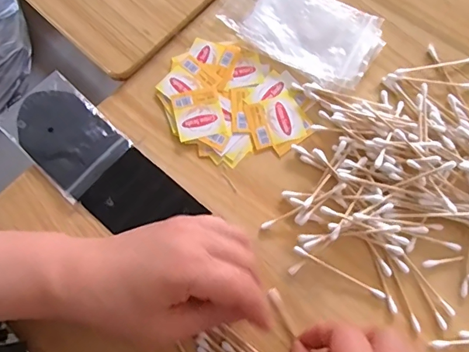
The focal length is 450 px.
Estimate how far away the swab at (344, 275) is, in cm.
32.6
